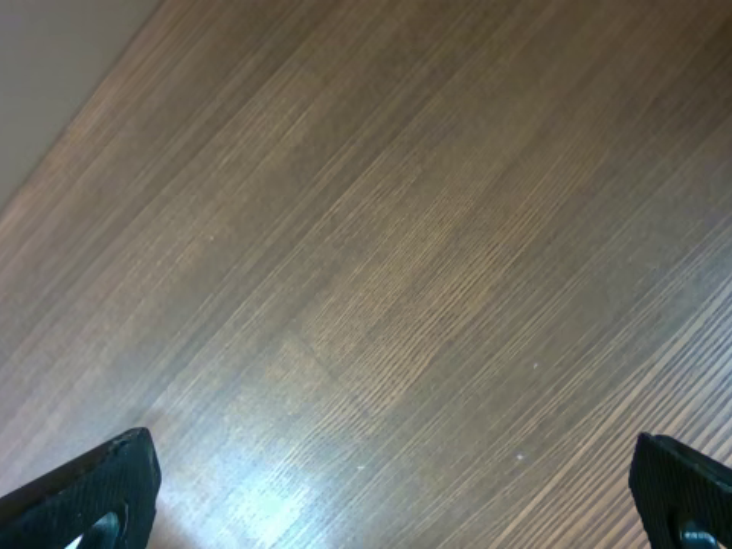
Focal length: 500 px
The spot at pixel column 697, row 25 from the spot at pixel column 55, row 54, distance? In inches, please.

It comes to 19 inches.

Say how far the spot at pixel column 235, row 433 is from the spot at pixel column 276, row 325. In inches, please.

Around 4 inches, point to point.

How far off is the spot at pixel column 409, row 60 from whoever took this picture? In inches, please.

It's about 16 inches away.

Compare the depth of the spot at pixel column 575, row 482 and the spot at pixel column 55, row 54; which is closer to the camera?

The spot at pixel column 575, row 482 is closer.

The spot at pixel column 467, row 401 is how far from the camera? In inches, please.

It's about 14 inches away.

